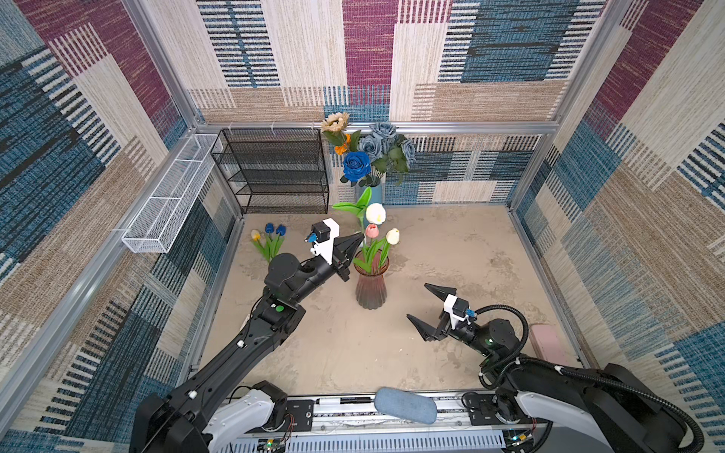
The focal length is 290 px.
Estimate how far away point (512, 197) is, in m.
1.259
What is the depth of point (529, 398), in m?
0.613
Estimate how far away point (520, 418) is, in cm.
69.0
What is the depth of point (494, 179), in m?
1.201
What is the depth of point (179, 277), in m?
0.869
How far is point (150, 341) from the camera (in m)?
0.748
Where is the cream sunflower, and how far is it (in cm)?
(333, 127), 86.5 cm
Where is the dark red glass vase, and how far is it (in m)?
(371, 289), 0.961 m
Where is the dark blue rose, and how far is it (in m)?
(357, 165), 0.717 m
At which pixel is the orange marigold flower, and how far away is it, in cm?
(340, 150), 95.9 cm
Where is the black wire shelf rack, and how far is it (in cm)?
(272, 171), 113.1 cm
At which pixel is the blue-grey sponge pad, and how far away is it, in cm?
(409, 406), 73.4 cm
